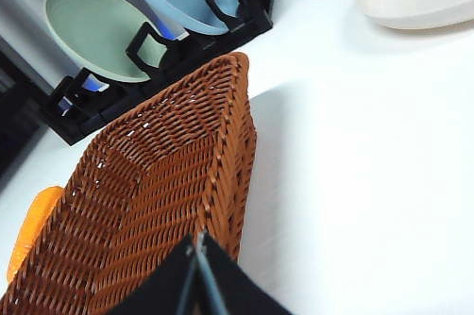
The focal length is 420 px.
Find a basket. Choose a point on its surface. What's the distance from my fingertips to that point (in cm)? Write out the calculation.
Where the fingertips would meet: at (200, 264), depth ≈ 12.3 cm
Basket: at (163, 175), depth ≈ 41.6 cm
Forward = object depth − fingertip depth = 41.6 − 12.3 = 29.3 cm
Right of the fingertips ≈ -3.4 cm
Down from the fingertips ≈ -1.7 cm
Distance = √(forward² + right² + down²) = √(29.3² + (-3.4)² + (-1.7)²) = 29.5 cm
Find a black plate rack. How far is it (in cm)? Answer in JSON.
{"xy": [75, 111], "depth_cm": 74.0}
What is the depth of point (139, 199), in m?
0.414
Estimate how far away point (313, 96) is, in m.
0.377
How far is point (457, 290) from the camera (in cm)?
19.2
